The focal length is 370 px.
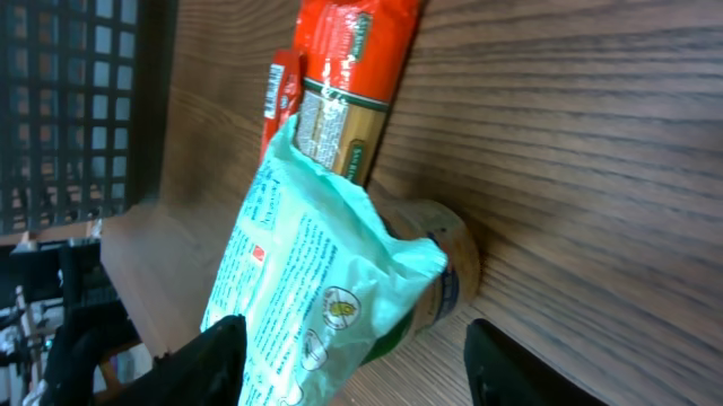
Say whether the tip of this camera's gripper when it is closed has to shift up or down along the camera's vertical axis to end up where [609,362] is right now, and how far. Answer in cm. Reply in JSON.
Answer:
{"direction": "down", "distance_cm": 3.2}

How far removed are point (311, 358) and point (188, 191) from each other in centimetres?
38.8

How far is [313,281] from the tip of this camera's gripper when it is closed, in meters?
0.02

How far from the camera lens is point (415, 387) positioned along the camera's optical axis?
0.717 feet

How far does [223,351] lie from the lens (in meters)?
0.08

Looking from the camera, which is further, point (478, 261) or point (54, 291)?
point (54, 291)

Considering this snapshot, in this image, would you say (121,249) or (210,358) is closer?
(210,358)

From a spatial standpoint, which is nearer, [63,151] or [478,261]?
[478,261]

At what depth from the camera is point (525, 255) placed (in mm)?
170

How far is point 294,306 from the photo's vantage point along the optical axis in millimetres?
114

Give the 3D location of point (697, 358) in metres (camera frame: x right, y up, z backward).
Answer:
(0.122, -0.057, -0.131)

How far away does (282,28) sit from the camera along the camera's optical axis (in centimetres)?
29.3

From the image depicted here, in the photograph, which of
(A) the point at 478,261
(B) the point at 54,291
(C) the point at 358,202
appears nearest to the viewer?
(C) the point at 358,202

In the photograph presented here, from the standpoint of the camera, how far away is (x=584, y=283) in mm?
154

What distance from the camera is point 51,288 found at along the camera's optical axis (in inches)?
133.68

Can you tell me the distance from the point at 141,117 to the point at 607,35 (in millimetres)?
480

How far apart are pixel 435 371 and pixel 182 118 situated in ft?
1.31

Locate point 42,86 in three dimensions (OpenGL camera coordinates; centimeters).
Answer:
(-31.8, 11.5, -36.5)

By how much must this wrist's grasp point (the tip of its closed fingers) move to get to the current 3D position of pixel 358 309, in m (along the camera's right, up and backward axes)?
(0.000, 0.005, -0.005)

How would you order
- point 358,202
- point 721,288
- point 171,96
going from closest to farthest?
point 358,202 < point 721,288 < point 171,96

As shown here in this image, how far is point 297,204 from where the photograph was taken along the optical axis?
11.3 centimetres

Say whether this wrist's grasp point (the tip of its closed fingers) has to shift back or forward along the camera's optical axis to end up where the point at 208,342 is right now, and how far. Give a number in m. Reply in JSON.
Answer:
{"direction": "back", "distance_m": 0.018}

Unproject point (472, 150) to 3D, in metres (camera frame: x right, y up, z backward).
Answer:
(0.058, 0.026, -0.186)

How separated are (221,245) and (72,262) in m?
3.90

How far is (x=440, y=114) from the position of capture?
0.651ft

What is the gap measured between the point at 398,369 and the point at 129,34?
17.28 inches

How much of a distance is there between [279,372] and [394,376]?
5.02 inches
